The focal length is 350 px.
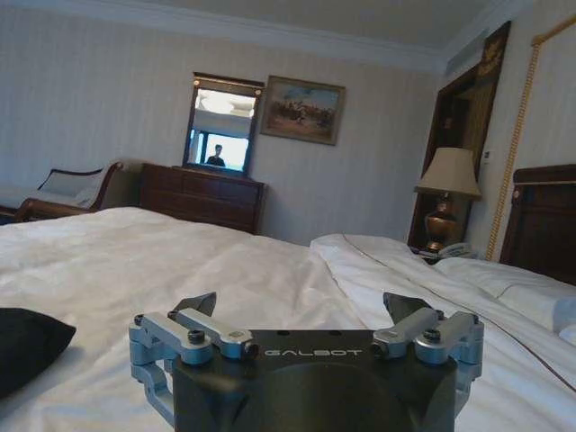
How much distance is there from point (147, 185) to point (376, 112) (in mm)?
2402

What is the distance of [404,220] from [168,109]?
2759 mm

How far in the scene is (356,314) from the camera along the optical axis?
0.77 meters

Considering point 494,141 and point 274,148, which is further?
point 274,148

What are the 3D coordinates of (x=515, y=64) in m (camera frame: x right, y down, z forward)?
(1.492, -1.003, 2.254)

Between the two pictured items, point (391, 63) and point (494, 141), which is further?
point (391, 63)

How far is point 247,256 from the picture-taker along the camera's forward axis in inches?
44.24

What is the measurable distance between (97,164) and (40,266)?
3.46 metres

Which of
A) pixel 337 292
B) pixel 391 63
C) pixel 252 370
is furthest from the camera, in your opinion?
pixel 391 63

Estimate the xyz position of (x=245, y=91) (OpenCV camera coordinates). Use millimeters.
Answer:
(-406, -1325, 3635)

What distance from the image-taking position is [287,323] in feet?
2.24

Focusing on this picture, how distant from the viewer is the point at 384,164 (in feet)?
12.09

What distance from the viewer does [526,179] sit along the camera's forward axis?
1828 millimetres

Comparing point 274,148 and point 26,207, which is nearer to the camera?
point 26,207

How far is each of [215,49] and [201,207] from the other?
1681 mm

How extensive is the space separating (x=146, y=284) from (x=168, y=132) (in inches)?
129.43

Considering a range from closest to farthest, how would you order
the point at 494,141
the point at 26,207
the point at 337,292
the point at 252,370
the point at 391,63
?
the point at 252,370
the point at 337,292
the point at 26,207
the point at 494,141
the point at 391,63

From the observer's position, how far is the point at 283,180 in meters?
3.73

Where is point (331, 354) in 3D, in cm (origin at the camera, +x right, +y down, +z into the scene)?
(1.7, 4.8, 12.4)

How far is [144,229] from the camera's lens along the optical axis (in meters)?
1.29

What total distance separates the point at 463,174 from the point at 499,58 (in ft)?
3.01

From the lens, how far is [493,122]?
2.39 meters

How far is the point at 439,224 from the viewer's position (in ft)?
7.81
